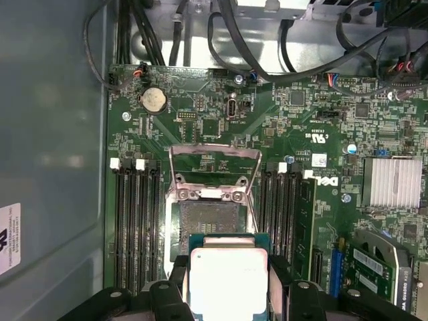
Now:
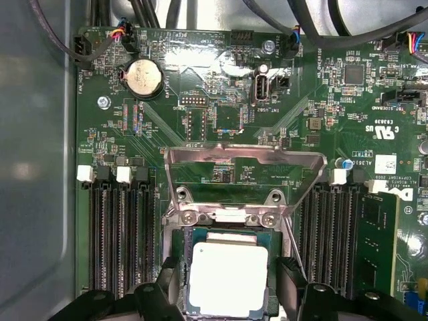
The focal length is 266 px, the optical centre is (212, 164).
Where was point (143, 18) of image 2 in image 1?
[153, 58]
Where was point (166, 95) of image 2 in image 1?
[169, 111]
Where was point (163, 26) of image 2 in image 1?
[167, 64]
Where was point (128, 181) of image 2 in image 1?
[143, 169]
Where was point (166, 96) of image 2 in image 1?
[168, 112]
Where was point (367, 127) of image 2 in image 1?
[306, 134]
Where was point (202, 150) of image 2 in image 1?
[193, 149]
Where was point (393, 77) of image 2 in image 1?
[324, 100]
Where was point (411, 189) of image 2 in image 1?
[337, 177]
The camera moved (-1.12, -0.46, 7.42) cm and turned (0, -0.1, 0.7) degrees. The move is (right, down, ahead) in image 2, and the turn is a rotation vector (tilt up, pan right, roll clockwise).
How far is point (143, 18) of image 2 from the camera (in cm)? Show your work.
Match in image 1: (153, 58)
Lens distortion: small
Without the rotation = (153, 58) rotated by (0, 0.1, -0.7) degrees = (152, 59)
Parallax in y = 59 − 18 = 41 px
Pixels from centre = 59 − 164 = -105 px
Depth = (focal length × move down − pixels from centre × move ahead) ÷ parallax = (266 × (-0.46) − (-105) × 7.42) ÷ 41 = (-122.36 − (-779.1)) ÷ 41 = 656.74 ÷ 41 = 16.0 cm
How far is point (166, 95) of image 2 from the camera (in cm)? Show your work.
Match in image 1: (169, 111)
Lens distortion: small
Without the rotation = (169, 111) rotated by (0, 0.1, -0.7) degrees = (169, 112)
Parallax in y = 112 − 95 = 17 px
Pixels from centre = 112 − 164 = -52 px
Depth = (focal length × move down − pixels from centre × move ahead) ÷ parallax = (266 × (-0.46) − (-52) × 7.42) ÷ 17 = (-122.36 − (-385.84)) ÷ 17 = 263.48 ÷ 17 = 15.5 cm
